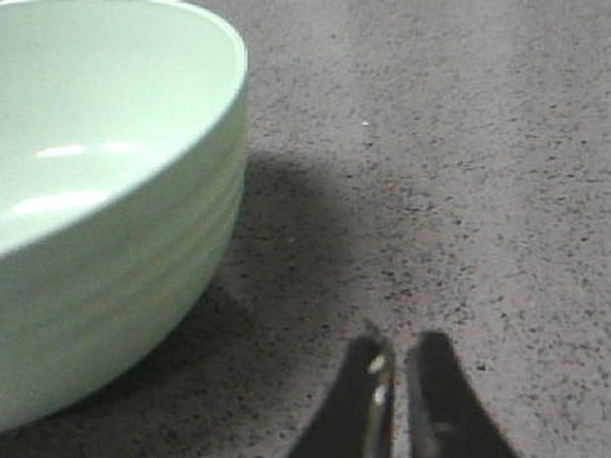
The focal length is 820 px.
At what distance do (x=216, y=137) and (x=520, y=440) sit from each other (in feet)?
0.414

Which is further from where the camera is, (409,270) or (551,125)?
(551,125)

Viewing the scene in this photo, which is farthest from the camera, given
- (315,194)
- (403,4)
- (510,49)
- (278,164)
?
(403,4)

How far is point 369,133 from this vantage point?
409 mm

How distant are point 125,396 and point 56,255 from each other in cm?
9.6

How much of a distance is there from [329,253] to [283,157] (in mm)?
85

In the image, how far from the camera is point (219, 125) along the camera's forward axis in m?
0.236

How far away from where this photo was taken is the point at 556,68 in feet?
1.437

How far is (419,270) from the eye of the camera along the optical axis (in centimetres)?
31.6

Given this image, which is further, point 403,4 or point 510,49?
point 403,4

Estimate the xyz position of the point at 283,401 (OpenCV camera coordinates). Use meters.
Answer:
(-0.007, 0.055, 0.274)

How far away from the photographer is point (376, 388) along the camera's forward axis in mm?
97

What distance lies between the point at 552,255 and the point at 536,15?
245 mm

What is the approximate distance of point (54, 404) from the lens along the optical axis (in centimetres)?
24.8

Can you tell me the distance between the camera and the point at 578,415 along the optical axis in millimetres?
249

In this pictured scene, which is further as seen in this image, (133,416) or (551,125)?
(551,125)

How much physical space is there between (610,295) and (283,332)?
117 mm

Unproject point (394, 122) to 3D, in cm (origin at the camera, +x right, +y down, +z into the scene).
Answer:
(4.5, -5.4, 41.5)

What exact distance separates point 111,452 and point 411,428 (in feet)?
0.648

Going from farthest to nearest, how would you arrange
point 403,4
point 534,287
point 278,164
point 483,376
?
point 403,4
point 278,164
point 534,287
point 483,376

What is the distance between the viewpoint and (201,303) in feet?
1.055

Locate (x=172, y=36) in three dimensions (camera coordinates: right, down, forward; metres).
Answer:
(-0.052, -0.075, 0.325)

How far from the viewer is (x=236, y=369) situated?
0.948 ft
